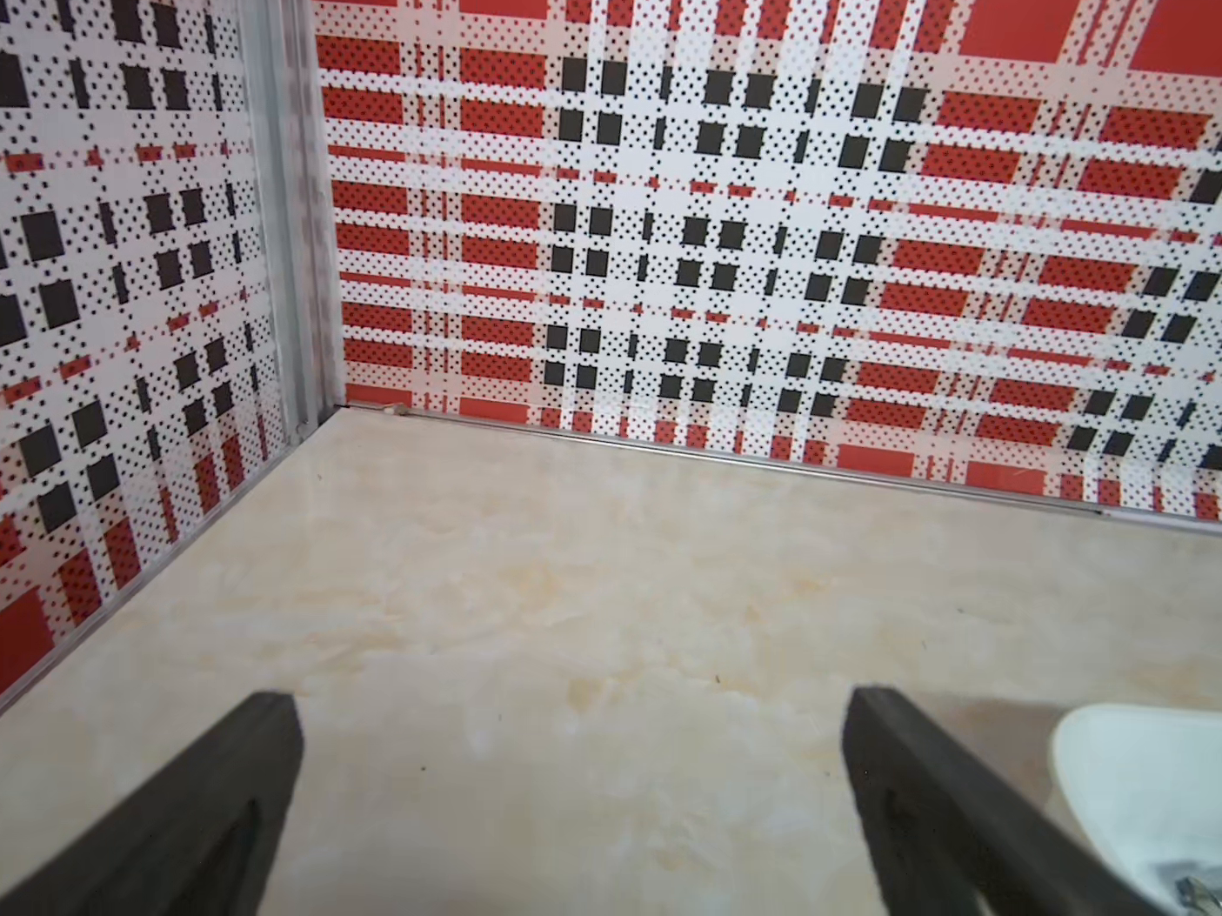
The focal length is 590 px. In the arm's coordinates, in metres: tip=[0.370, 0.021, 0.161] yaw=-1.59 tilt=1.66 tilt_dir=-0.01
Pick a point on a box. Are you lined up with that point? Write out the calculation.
Box: pixel (1216, 784)
Spot straight below the gripper: below the image
Gap right in the image ≈ 0.259 m
Gap up in the image ≈ 0.086 m
Image right, in the arm's axes = (cos(yaw), sin(yaw)) = (cos(-1.59), sin(-1.59)) = (-0.019, -1.000)
Image up, in the arm's axes = (-sin(yaw), cos(yaw)) = (1.000, -0.019)
Move = gap right × image right + gap up × image up = 0.259 × (-0.019, -1.000) + 0.086 × (1.000, -0.019) = (0.081, -0.261) m
Target = tip + move = (0.370, 0.021) + (0.081, -0.261) = (0.451, -0.240) m
Length of the move = √(0.081² + (-0.261)²) = 0.273 m
Lined up (within 0.02 m)? 0.273 ≥ 0.02, so no
